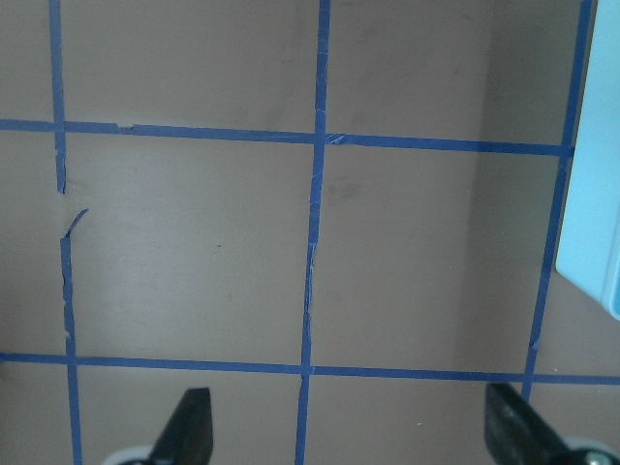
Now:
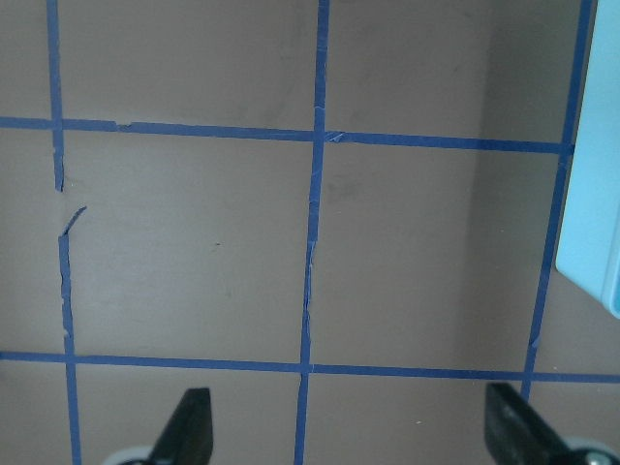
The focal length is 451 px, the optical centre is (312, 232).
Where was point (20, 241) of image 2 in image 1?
[22, 243]
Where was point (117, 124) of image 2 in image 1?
[119, 126]
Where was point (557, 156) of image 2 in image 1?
[557, 158]
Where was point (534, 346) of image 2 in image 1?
[534, 348]
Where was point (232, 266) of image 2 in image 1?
[233, 268]
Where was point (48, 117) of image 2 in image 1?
[50, 120]
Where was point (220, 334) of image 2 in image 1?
[221, 336]
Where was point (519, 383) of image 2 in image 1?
[520, 384]
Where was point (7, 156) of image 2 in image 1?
[9, 158]
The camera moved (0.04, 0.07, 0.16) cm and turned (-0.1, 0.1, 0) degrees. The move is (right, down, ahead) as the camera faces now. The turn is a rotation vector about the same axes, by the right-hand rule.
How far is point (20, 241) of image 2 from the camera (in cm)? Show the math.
Match in image 1: (22, 243)
Lens distortion: small
Corrected for the turn = (22, 243) rotated by (0.1, -0.1, 0) degrees = (21, 242)
Shift in x = 21 - 20 = 1 px, too small to triangulate
Depth ≈ 44.5 cm
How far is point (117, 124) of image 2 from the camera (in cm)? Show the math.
Match in image 1: (119, 126)
Lens distortion: small
Corrected for the turn = (119, 126) rotated by (0.1, -0.1, 0) degrees = (118, 125)
Shift in x = 118 - 117 = 1 px, too small to triangulate
Depth ≈ 42.2 cm
